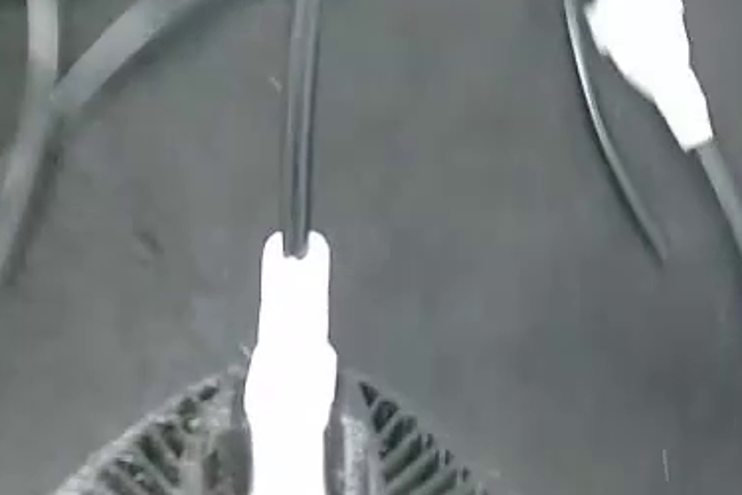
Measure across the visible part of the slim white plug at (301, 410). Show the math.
Real size ≈ 1.2 cm
Edge pixels: (244, 410), (333, 410)
Apparent size = 333 - 244 = 89 px
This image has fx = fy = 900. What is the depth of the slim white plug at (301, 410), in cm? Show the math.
Depth = focal length * real size / apparent size = 900 * 1.2 / 89 = 12.1 cm
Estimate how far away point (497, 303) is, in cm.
26.1
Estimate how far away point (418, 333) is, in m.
0.259
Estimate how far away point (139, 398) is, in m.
0.256
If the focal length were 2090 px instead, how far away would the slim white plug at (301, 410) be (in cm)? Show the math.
Depth = focal length * real size / apparent size = 2090 * 1.2 / 89 = 28.2 cm
